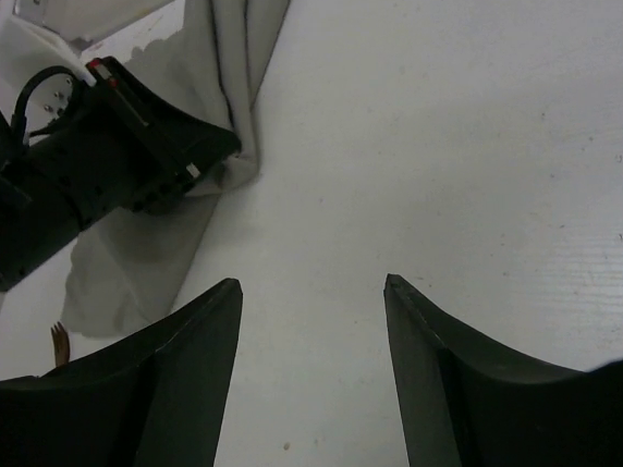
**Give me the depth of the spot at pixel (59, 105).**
28.0 cm

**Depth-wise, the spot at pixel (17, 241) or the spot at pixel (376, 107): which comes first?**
the spot at pixel (17, 241)

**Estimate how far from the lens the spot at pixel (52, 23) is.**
25.9 cm

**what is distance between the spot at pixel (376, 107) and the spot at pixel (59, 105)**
21.5 cm

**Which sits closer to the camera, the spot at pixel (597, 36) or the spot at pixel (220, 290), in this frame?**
the spot at pixel (220, 290)

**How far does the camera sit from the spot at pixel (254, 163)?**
37.1 cm

